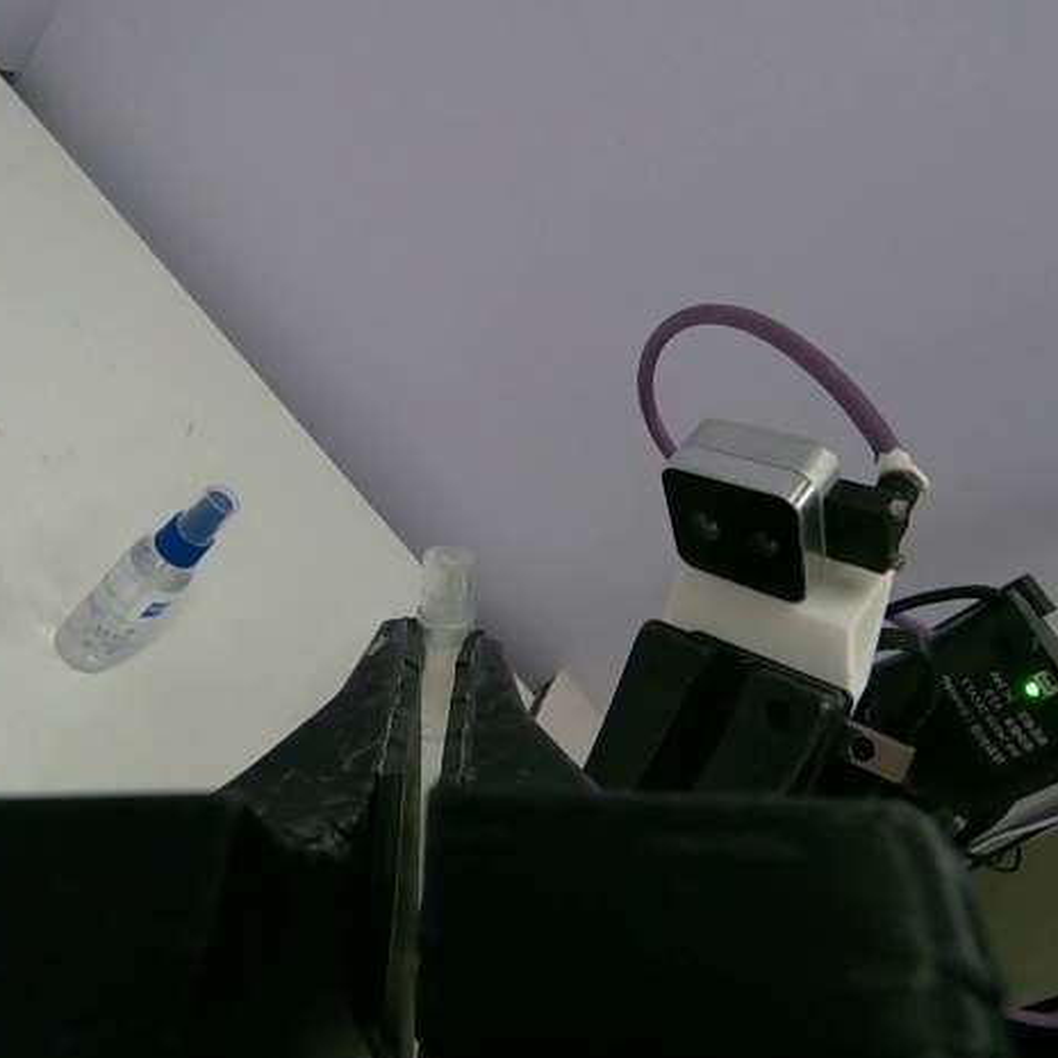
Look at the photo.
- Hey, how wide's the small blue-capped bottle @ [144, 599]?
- I'd estimate 3.2cm.
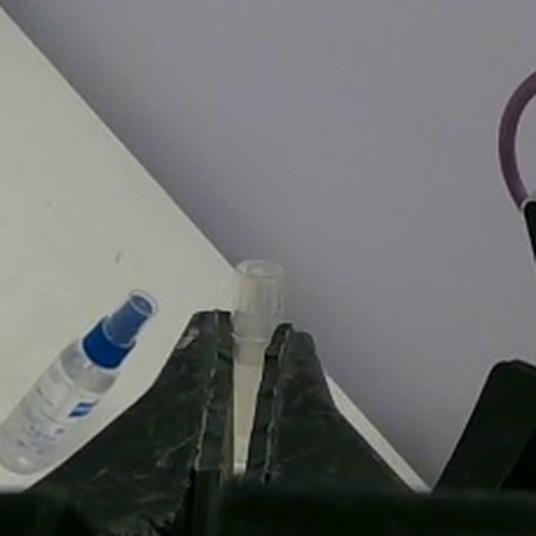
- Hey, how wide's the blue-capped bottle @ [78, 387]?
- I'd estimate 3.1cm.
